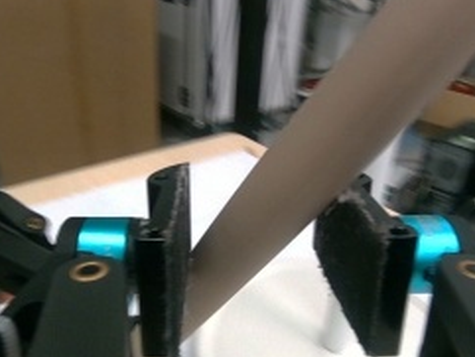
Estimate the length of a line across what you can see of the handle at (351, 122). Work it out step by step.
Real size ≈ 1.6 cm
Edges: (316, 91), (380, 149)
Size in pixels = √((380 - 316)² + (149 - 91)²) = 86 px
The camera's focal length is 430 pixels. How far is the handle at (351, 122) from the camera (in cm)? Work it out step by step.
Distance = focal length · real size / size in pixels = 430 · 1.6 / 86 = 8.0 cm
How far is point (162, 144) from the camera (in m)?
2.194
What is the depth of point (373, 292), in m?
0.077
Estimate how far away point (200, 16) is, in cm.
199.1
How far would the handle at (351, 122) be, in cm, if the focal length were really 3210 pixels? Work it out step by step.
Distance = focal length · real size / size in pixels = 3210 · 1.6 / 86 = 59.7 cm
